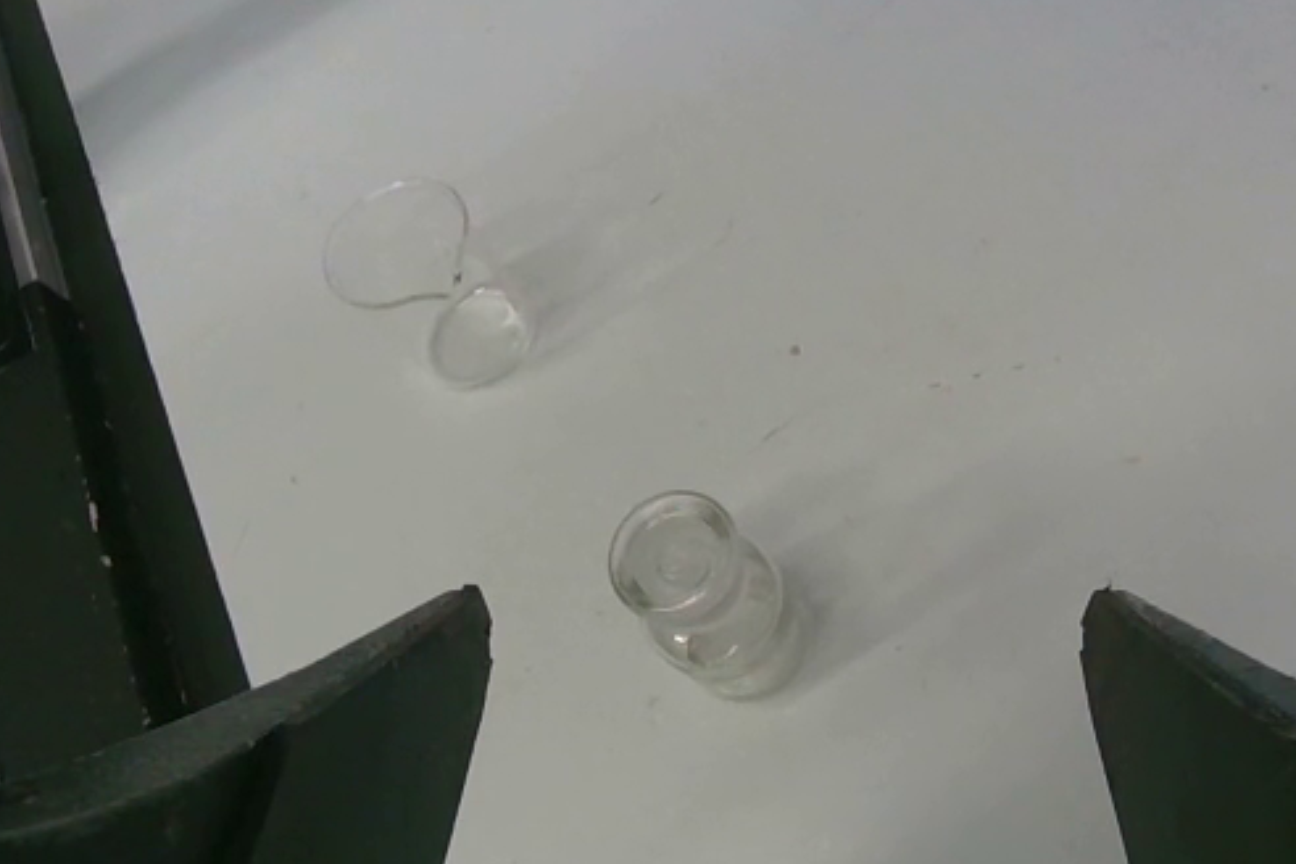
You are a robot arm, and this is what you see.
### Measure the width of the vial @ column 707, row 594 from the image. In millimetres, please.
It measures about 42 mm.

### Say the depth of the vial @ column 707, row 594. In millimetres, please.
It's 282 mm away.

